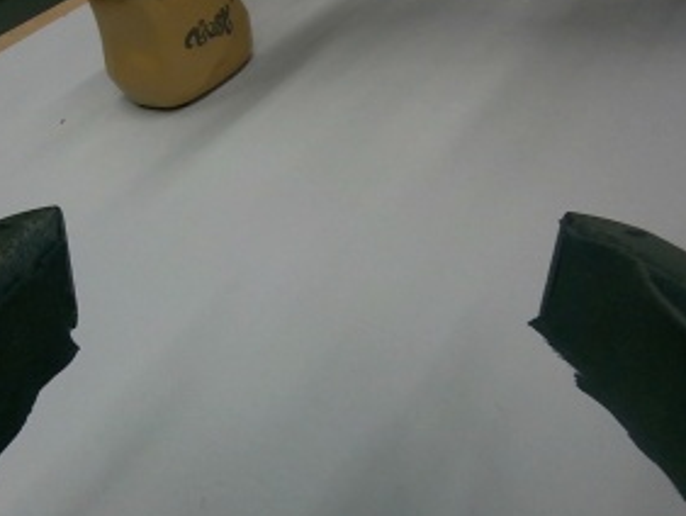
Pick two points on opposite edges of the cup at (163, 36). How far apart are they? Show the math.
Real size ~ 8.1 cm
Edges: (100, 36), (251, 36)
Size in pixels = 251 - 100 = 151 px
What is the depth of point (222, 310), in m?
0.182
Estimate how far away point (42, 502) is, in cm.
14.5
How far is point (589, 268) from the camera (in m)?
0.082
